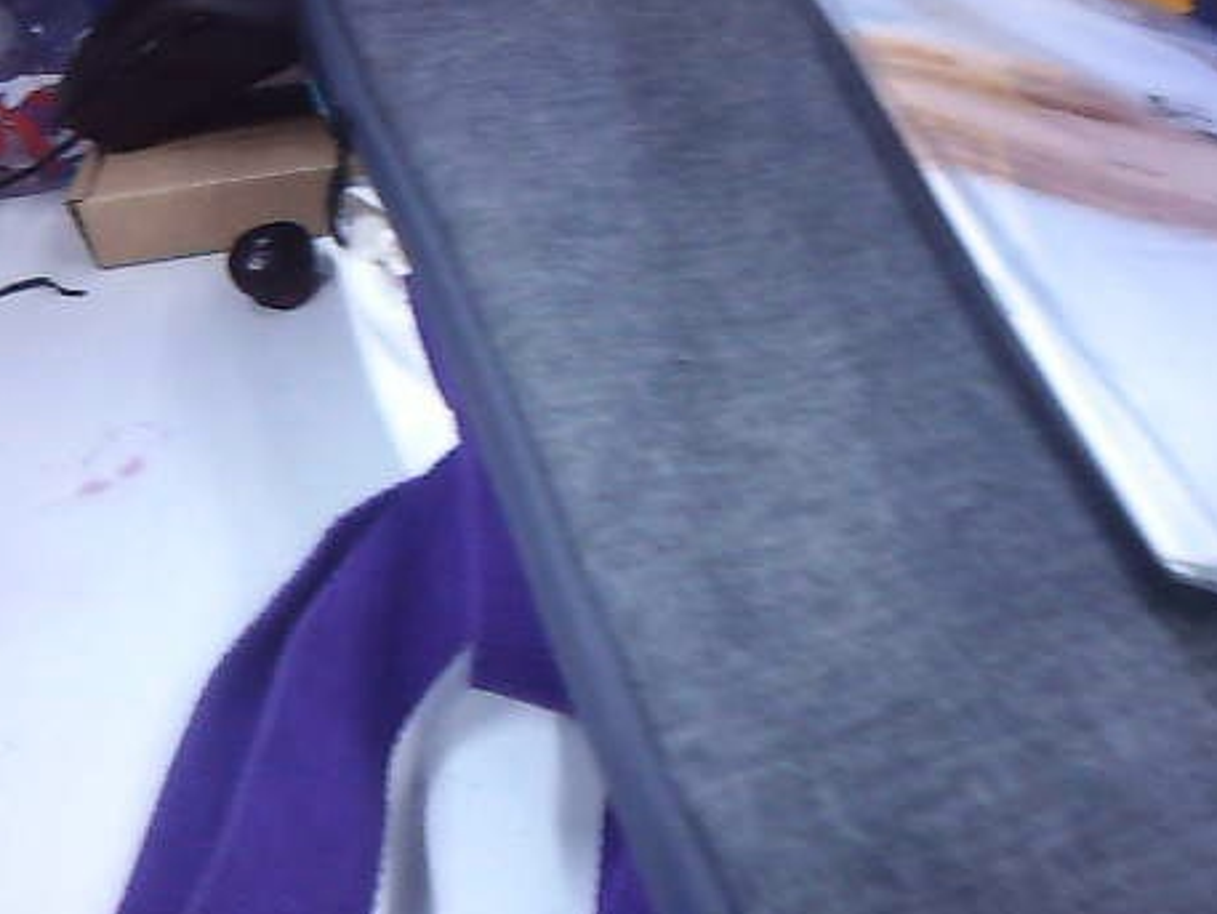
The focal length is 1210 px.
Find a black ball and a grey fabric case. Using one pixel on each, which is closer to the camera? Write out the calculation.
Black ball: at (272, 267), depth ≈ 41.1 cm
Grey fabric case: at (1066, 875), depth ≈ 14.3 cm
Compare the depths: 14.3 < 41.1
Closer to the camera: grey fabric case
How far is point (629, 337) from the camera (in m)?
0.229
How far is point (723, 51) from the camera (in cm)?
30.5
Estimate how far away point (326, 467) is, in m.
0.350
